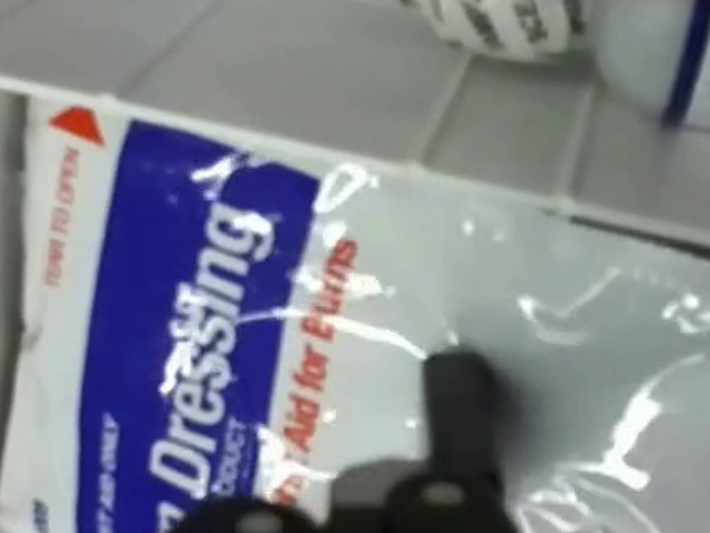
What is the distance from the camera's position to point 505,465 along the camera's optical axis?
0.161m

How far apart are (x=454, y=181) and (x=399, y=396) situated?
3.3 cm

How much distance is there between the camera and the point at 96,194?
179mm

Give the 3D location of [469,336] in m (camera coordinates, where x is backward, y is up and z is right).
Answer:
(-0.160, -0.009, 0.015)

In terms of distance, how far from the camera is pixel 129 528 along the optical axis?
7.73 inches

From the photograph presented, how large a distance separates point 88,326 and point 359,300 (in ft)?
0.153

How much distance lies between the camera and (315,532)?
0.396 ft

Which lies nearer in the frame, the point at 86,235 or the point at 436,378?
the point at 436,378

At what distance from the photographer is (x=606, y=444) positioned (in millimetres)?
154

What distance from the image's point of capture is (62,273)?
18.7 cm

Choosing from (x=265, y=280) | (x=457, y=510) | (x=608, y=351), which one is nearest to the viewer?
(x=457, y=510)

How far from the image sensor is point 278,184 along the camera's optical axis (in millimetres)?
166

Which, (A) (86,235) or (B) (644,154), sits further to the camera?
(A) (86,235)

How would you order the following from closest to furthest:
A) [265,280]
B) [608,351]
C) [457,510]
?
1. [457,510]
2. [608,351]
3. [265,280]

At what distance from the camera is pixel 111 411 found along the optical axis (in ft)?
0.624

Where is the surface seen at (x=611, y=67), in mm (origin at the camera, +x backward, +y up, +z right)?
(-160, 26, 34)

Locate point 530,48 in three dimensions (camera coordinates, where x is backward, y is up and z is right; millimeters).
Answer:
(-163, 29, 24)

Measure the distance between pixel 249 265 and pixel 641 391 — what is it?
5.7cm

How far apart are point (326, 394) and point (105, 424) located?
4.1cm

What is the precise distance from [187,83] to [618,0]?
0.057 m

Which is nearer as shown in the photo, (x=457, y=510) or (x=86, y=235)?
(x=457, y=510)

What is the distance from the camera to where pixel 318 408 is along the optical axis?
0.174m

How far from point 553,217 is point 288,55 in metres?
0.046
